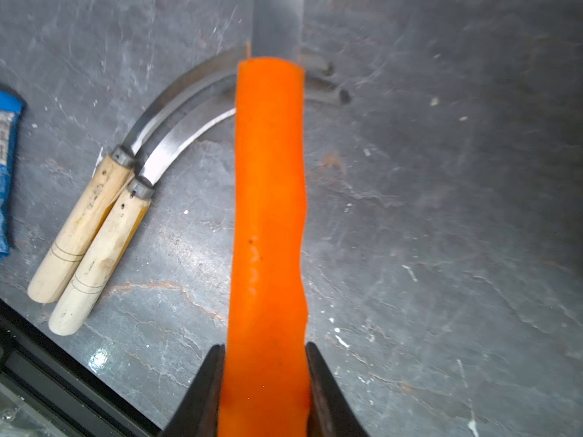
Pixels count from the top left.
the wooden sickle handle seen at (x=62, y=260) len: 12.4 cm
distance from camera to the orange handle seen at (x=266, y=390): 6.5 cm
the wooden sickle handle seen at (x=62, y=260) depth value: 18.9 cm
